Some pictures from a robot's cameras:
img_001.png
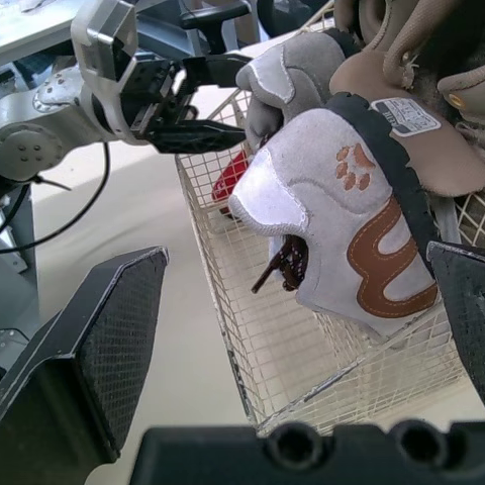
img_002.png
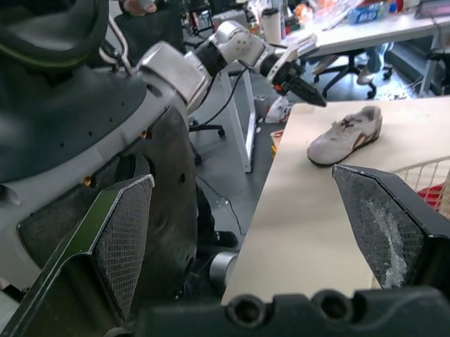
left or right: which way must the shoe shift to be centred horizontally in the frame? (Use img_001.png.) Left.
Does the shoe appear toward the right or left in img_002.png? Right.
